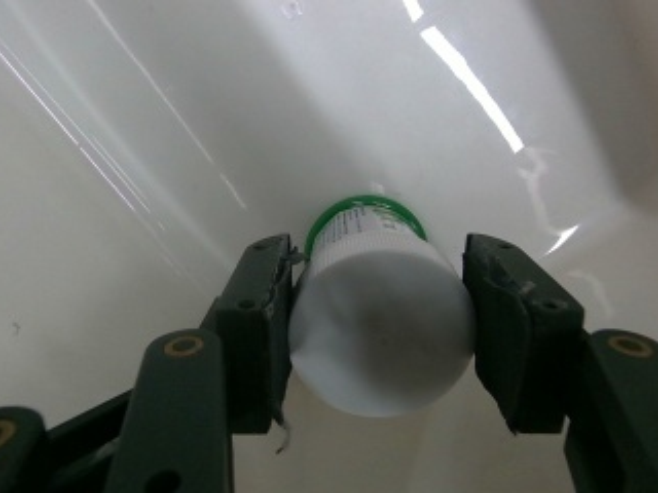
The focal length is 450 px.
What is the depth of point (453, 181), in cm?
13.9
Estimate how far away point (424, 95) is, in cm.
13.0
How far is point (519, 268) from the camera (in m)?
0.09
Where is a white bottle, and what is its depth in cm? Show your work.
Position in the image: (375, 313)
Edges: (297, 293), (474, 329)
Apparent size = √((474 - 297)² + (329 - 293)²) = 181 px
Physical size ≈ 3.5 cm
Depth = focal length × physical size / apparent size = 450 × 3.5 / 181 = 8.7 cm
